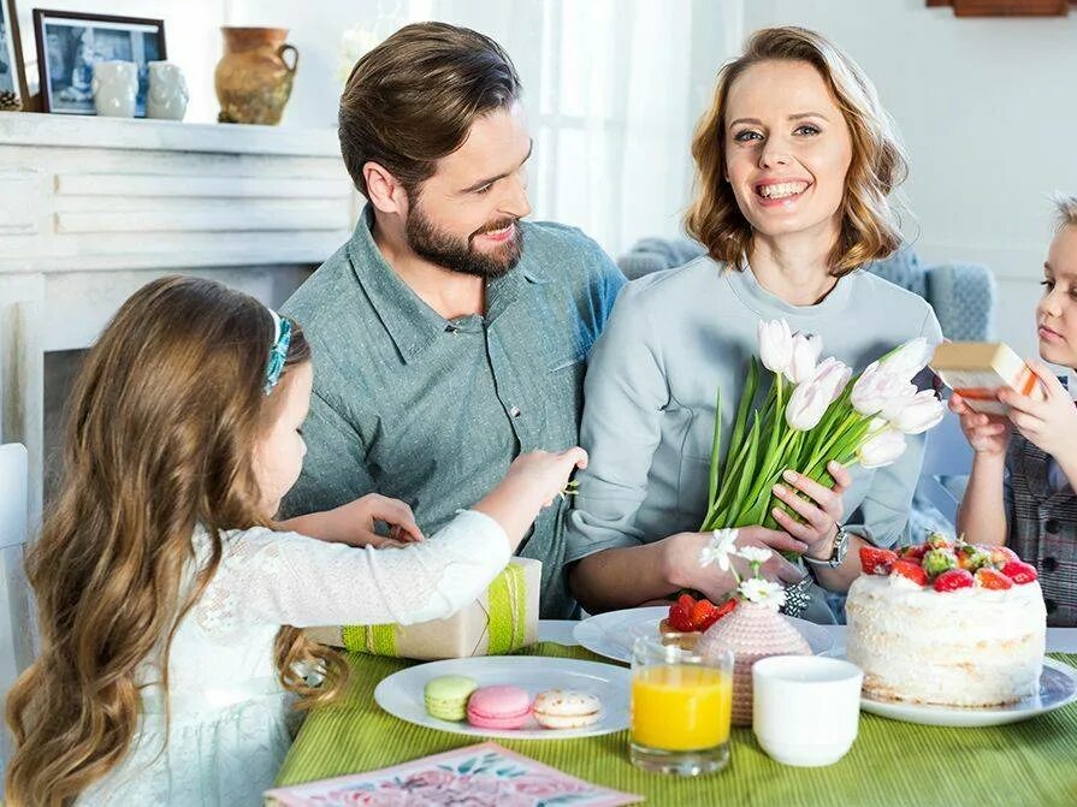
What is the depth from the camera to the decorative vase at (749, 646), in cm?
143.6
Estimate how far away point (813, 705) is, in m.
1.321
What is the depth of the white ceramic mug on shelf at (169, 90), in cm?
328.9
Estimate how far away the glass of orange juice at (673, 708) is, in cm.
131.2
